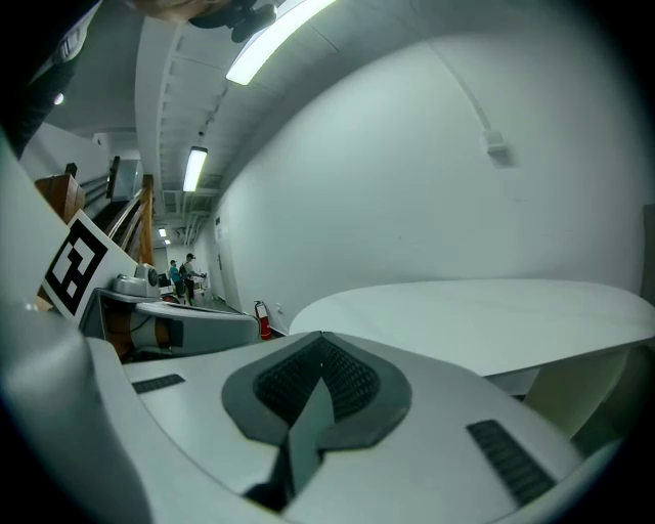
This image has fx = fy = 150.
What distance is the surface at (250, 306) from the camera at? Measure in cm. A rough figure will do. That's 205 centimetres.
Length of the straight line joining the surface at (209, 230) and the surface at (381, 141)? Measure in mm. Roughly 4055 millimetres.
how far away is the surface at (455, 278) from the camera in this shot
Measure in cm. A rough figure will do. 58 centimetres or so.
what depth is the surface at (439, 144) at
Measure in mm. 521 millimetres, roughly.
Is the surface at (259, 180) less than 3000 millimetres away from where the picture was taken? yep
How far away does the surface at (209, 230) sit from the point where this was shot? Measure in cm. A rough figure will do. The camera is 322 centimetres from the surface at (209, 230).
